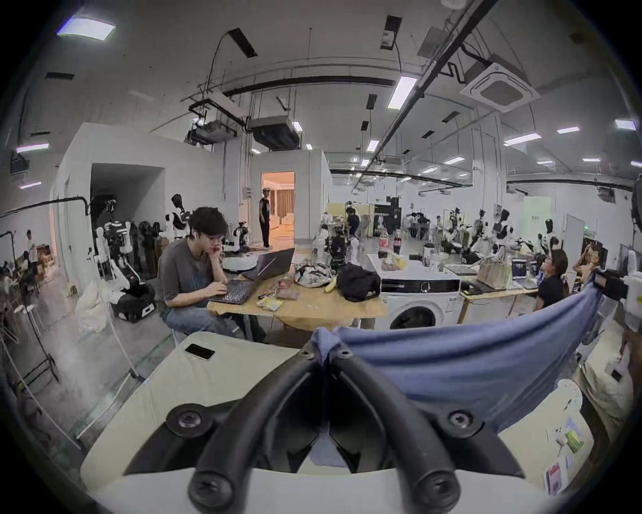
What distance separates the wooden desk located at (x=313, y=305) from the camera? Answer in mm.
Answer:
Its depth is about 1001 mm.
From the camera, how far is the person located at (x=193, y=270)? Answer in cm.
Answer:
That's 102.1 cm.
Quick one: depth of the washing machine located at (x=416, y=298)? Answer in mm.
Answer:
Maybe 1088 mm.
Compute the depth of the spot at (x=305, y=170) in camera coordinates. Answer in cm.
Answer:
The camera is 553.2 cm from the spot at (x=305, y=170).
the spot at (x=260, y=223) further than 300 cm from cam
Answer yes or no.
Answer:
Yes.
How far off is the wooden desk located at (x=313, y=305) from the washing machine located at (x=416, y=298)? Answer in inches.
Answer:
About 25.4 in, straight-line.
